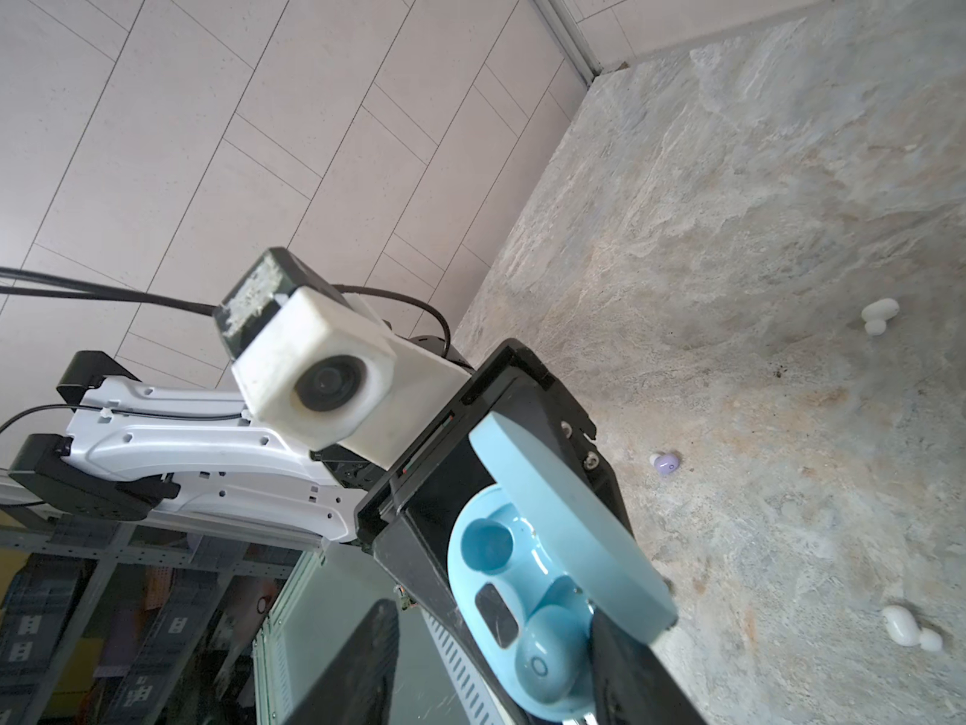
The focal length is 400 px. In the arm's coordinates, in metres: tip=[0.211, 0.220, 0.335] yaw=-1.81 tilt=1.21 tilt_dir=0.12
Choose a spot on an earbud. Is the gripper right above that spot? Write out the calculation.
Earbud: pixel (544, 654)
Going straight down, the gripper lands at: (519, 629)
Gap right in the image ≈ 0.009 m
Gap up in the image ≈ -0.006 m
Image right, in the arm's axes = (cos(yaw), sin(yaw)) = (cos(-1.81), sin(-1.81)) = (-0.237, -0.972)
Image up, in the arm's axes = (-sin(yaw), cos(yaw)) = (0.972, -0.237)
Move = gap right × image right + gap up × image up = 0.009 × (-0.237, -0.972) + (-0.006) × (0.972, -0.237) = (-0.008, -0.007) m
Target = tip + move = (0.211, 0.220) + (-0.008, -0.007) = (0.203, 0.213) m
Length of the move = √((-0.008)² + (-0.007)²) = 0.011 m
Lined up (within 0.02 m)? 0.011 < 0.02, so yes
